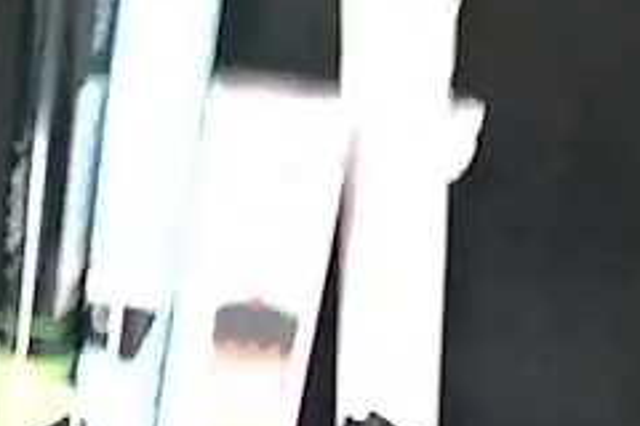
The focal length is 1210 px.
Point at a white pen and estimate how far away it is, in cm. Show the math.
Location: (406, 22)
Endpoints: (342, 59), (454, 59)
Apparent size = 454 - 342 = 112 px
True size ≈ 1.3 cm
Depth = focal length * true size / apparent size = 1210 * 1.3 / 112 = 14.0 cm
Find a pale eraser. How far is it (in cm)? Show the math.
Location: (249, 286)
Endpoints: (173, 320), (313, 342)
Apparent size = sqrt((313 - 173)^2 + (342 - 320)^2) = 142 px
True size ≈ 1.8 cm
Depth = focal length * true size / apparent size = 1210 * 1.8 / 142 = 15.3 cm
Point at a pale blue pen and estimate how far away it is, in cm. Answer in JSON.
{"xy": [172, 22], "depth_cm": 14.1}
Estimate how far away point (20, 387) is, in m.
0.15
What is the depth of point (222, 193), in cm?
14.6
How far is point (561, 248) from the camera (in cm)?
15.3
